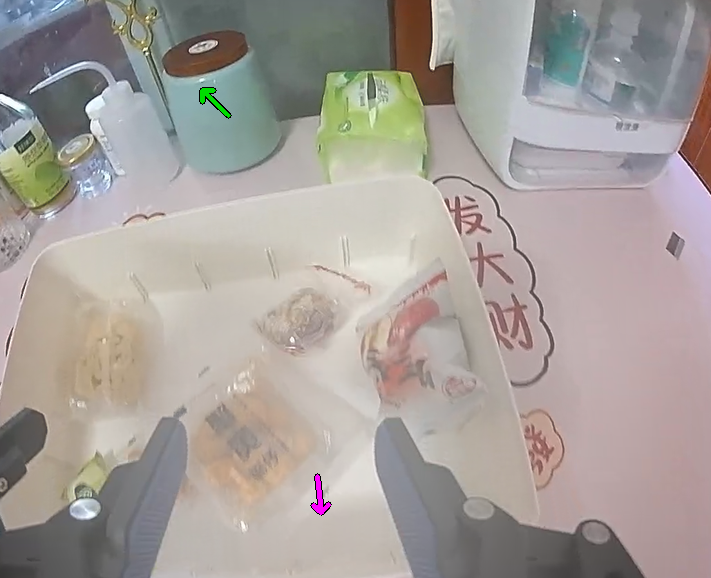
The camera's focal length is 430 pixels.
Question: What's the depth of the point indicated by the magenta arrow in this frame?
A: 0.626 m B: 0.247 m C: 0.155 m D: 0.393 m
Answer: B

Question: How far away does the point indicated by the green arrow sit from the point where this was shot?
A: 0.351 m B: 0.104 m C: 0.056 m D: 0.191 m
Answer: A

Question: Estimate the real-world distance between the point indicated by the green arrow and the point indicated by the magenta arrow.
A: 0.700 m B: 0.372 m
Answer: B

